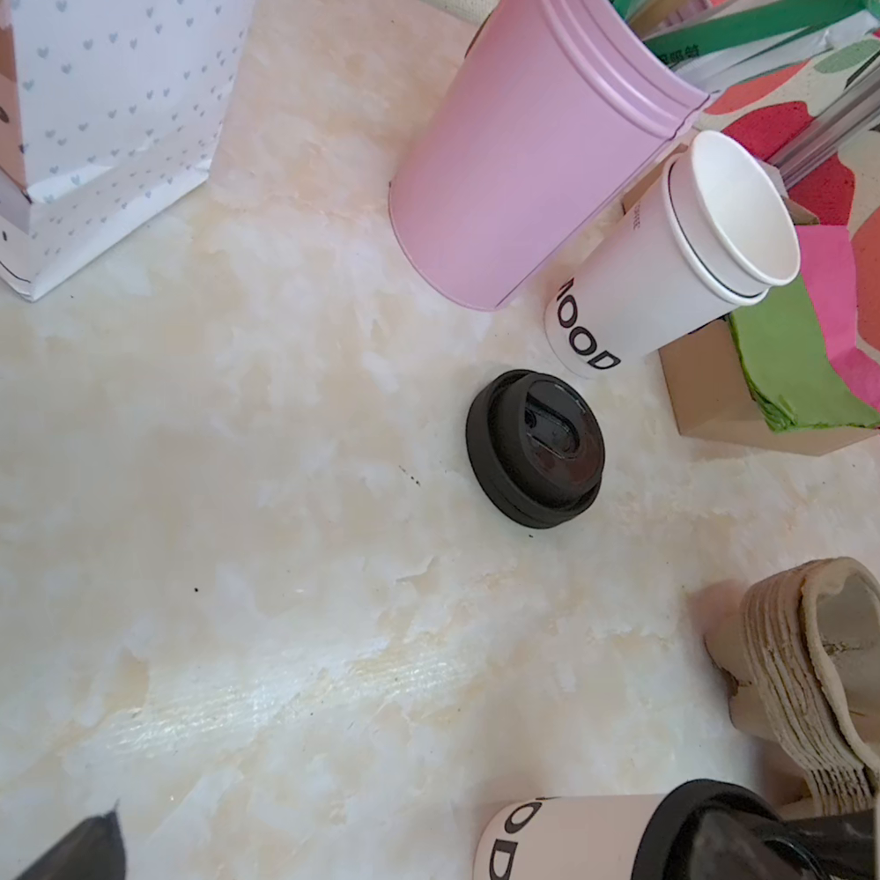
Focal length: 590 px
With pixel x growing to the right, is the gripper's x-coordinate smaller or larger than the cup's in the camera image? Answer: smaller
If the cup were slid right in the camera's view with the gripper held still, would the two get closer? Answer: no
